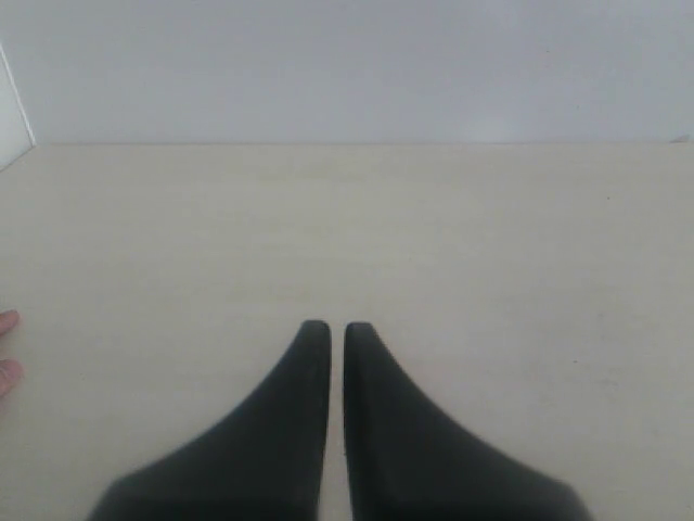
**Question:** What distance separates point 356,249 from the camera?
**Answer:** ~0.469 m.

**Question:** Estimate, in the real 3D scene, the distance from point 184,460 to point 277,104.
**Answer:** ~0.589 m.

**Question:** Which would the camera see as farther away: point 275,105 or point 184,460?
**Answer:** Point 275,105.

**Question:** Please estimate how far point 204,288 lies from point 275,105.
**Answer:** ~0.274 m.

**Question:** Can you tell how far point 572,487 is from the camera?
**Answer:** ~0.283 m.

